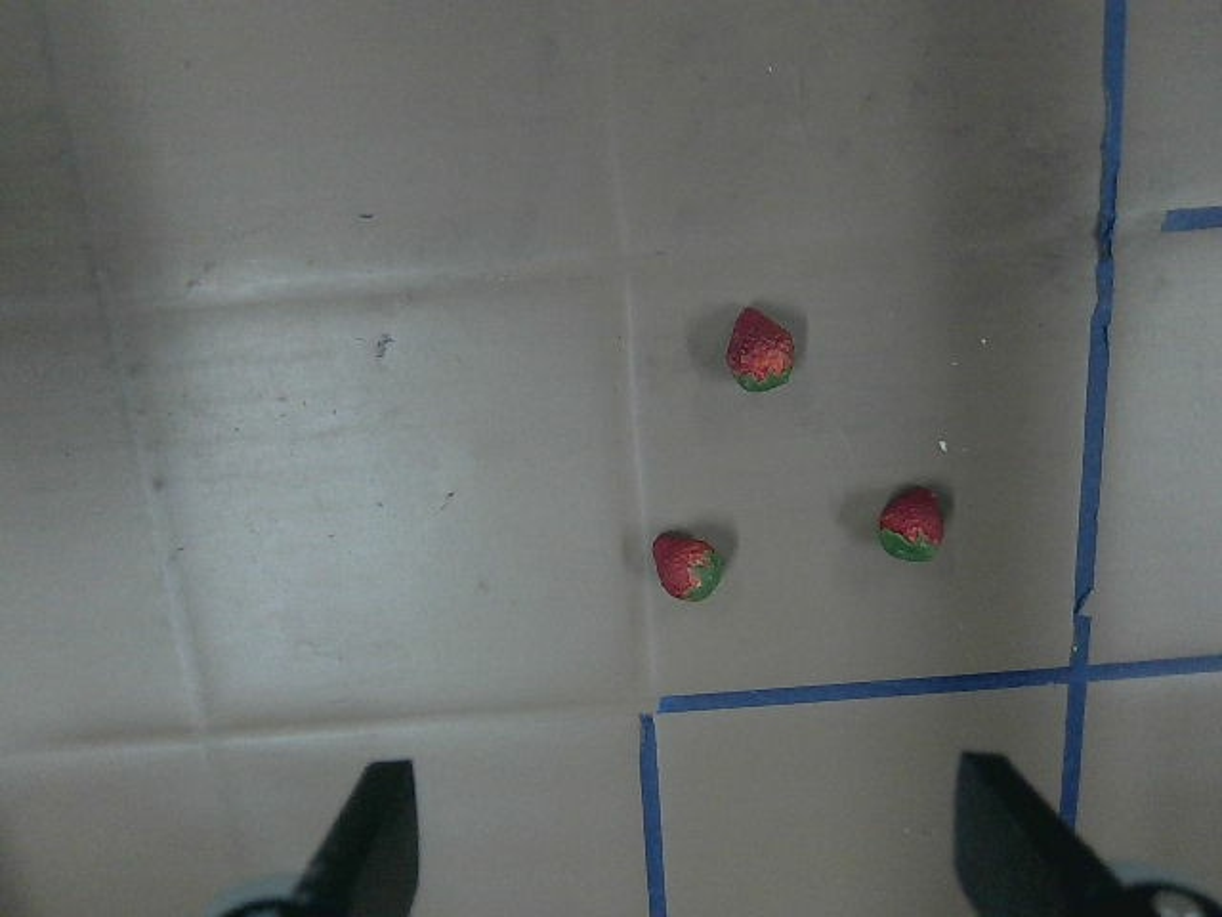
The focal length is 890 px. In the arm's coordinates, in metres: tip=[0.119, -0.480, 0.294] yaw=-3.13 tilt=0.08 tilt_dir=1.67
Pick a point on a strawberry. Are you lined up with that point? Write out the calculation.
Strawberry: pixel (760, 344)
Going straight down, the gripper lands at: (638, 467)
Offset right in the image ~ 0.057 m
Offset up in the image ~ 0.061 m
Image right, in the arm's axes = (cos(yaw), sin(yaw)) = (cos(-3.13), sin(-3.13)) = (-1.000, -0.012)
Image up, in the arm's axes = (-sin(yaw), cos(yaw)) = (0.012, -1.000)
Move = offset right * image right + offset up * image up = 0.057 * (-1.000, -0.012) + 0.061 * (0.012, -1.000) = (-0.056, -0.062) m
Target = tip + move = (0.119, -0.480) + (-0.056, -0.062) = (0.063, -0.542) m
Distance to move = sqrt((-0.056)**2 + (-0.062)**2) = 0.084 m
Lined up (within 0.02 m)? 0.084 >= 0.02, so no
